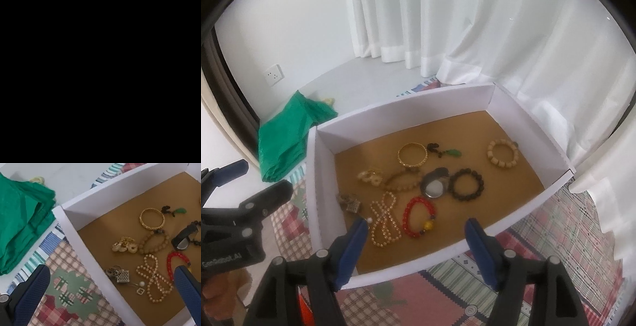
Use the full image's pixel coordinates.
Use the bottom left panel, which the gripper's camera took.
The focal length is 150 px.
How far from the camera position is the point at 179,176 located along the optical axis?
422mm

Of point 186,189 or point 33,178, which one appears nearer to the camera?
point 186,189

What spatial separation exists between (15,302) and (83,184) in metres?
0.440

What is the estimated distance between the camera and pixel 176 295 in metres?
0.274

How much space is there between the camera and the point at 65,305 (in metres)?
0.293

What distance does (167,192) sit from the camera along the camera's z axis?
1.290ft

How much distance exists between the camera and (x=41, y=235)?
1.230ft

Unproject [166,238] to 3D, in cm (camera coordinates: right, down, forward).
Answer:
(15.2, -1.0, 32.7)

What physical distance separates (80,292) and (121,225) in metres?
0.183

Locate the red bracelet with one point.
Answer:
(173,261)

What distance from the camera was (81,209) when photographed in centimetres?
30.8

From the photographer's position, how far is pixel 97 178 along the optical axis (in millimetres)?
457

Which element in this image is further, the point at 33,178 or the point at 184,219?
the point at 33,178

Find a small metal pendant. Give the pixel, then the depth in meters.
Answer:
(121, 276), 0.296 meters

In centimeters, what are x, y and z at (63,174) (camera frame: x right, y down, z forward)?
(-13.4, -24.4, 48.5)

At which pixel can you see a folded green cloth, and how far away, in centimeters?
(9, 222), 36.3 centimeters

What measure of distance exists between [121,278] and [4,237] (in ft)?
1.017

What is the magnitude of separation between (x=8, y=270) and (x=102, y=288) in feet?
0.872

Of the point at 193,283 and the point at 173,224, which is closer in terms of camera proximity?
the point at 193,283

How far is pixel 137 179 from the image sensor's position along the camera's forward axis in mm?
332
